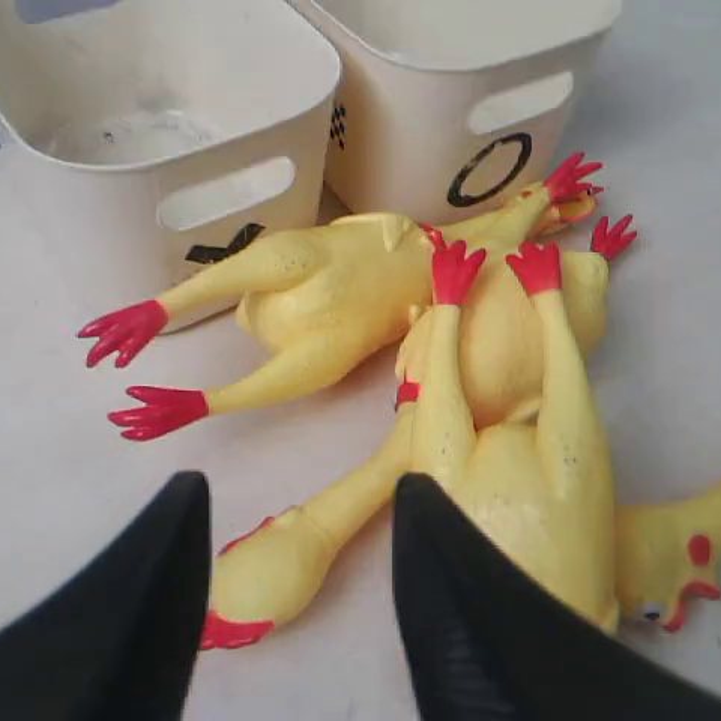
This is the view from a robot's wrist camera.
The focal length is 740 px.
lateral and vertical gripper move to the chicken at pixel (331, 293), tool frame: Right 0.6 inches and down 1.9 inches.
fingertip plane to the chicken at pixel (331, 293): 10.7 inches.
